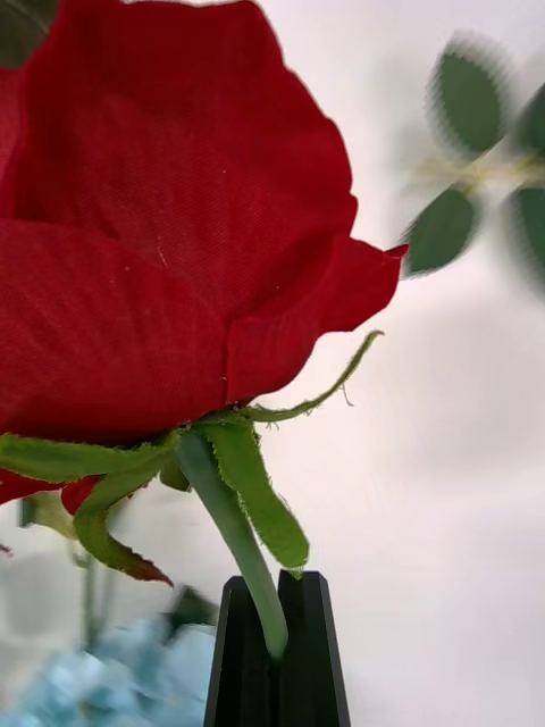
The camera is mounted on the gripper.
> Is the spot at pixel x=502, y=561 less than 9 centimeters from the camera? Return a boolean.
False
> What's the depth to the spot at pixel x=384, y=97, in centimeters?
Approximately 21.4 centimeters.
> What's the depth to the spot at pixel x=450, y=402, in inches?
Approximately 8.6 inches.
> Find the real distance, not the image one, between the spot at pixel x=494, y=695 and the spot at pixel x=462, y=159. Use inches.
Approximately 10.5 inches.
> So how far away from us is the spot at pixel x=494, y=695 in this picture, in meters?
Approximately 0.226 meters.
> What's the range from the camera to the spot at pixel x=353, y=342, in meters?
Approximately 0.230 meters.
